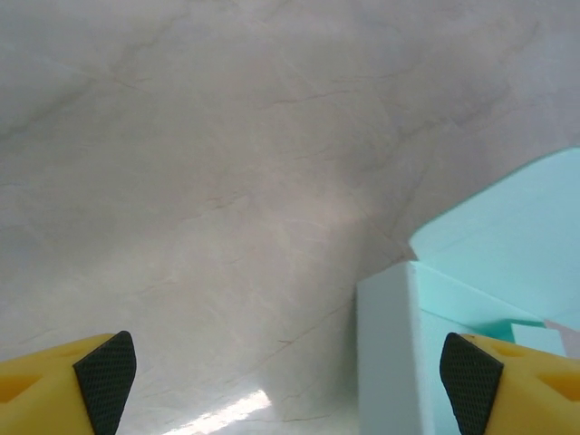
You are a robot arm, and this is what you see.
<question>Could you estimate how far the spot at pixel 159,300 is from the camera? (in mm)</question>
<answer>156 mm</answer>
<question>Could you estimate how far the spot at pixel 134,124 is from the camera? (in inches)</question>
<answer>6.1 in</answer>
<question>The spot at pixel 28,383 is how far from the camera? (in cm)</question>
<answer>7.0 cm</answer>
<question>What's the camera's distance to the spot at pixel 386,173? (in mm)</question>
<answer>229 mm</answer>
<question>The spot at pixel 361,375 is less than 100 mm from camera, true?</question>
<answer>no</answer>
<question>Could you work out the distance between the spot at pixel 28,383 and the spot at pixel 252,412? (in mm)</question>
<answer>127 mm</answer>
